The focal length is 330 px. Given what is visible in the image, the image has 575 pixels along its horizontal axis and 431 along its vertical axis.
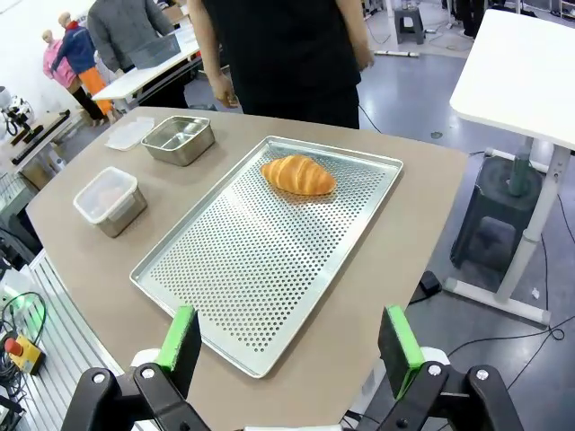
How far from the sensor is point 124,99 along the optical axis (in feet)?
5.113

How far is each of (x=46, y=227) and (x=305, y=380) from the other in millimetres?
829

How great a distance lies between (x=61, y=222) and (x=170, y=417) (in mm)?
882

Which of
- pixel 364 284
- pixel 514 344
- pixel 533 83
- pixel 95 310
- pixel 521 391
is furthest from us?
pixel 514 344

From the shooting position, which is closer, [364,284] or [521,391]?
[364,284]

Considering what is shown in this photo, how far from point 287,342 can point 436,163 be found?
38.3cm

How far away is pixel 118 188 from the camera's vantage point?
657 mm

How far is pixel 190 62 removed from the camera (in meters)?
1.741

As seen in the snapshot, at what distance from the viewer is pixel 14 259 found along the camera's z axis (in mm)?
1695

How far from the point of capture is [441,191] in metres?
0.471

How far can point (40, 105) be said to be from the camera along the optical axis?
10.156 ft

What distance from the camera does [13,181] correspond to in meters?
1.641

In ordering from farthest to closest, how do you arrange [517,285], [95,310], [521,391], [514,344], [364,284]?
[517,285] > [514,344] > [521,391] > [95,310] > [364,284]

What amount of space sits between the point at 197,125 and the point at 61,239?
0.453 metres

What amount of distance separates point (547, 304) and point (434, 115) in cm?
157.2

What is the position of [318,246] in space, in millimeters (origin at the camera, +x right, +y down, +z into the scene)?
(43, 35, 462)

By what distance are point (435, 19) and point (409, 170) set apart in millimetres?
4514

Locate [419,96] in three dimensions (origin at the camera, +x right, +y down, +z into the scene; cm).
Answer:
(105.4, -100.9, 233.6)

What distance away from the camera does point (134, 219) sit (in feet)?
2.066

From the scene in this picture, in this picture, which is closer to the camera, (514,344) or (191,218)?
(191,218)

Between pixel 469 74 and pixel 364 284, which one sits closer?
pixel 364 284

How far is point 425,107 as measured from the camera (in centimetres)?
221.1

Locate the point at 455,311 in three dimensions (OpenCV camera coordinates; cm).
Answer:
(67.1, 35.8, 114.7)
